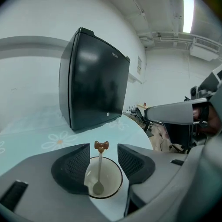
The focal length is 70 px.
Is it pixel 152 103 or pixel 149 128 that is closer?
pixel 149 128

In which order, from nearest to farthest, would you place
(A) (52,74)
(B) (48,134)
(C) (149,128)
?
(B) (48,134)
(A) (52,74)
(C) (149,128)

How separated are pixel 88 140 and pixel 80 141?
0.035 meters

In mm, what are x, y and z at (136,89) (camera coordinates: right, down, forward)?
(942, -774, 2257)

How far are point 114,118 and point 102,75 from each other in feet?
1.037

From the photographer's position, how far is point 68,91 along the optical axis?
0.224 metres

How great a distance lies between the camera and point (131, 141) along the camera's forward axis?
30.7 centimetres

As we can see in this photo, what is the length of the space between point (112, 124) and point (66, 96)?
317 millimetres

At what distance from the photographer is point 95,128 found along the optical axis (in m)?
0.357

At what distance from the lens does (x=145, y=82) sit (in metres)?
2.410

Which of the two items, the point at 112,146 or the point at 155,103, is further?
the point at 155,103

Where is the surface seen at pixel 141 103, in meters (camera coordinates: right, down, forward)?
(1.312, -0.318, 2.653)

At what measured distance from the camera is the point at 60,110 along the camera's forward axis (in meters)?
0.496

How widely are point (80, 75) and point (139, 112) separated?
2.650 m

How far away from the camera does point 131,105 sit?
230.3 centimetres

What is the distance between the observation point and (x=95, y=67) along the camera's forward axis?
0.243 meters

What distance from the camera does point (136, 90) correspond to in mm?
2269

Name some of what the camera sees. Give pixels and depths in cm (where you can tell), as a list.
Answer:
- large black box (93, 82): 26.4 cm
- spoon (100, 167)
- white cup (111, 177)
